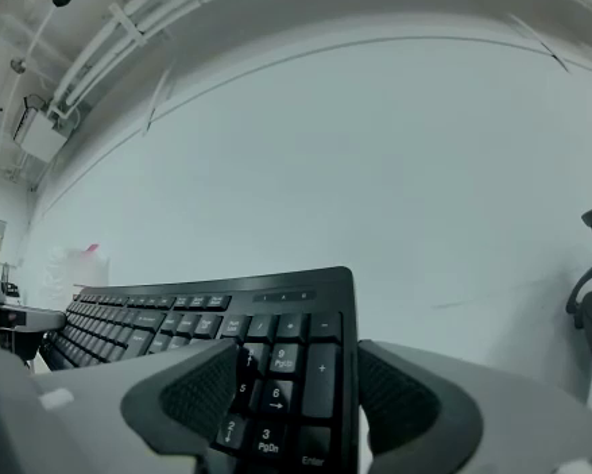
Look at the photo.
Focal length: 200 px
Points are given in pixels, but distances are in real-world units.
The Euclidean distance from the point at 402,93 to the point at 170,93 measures 149.2cm.
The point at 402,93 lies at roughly 57.8cm from the camera.
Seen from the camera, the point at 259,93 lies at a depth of 76.8cm.
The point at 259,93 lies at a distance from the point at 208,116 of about 26.4cm.
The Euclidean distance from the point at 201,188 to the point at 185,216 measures 12.1cm.
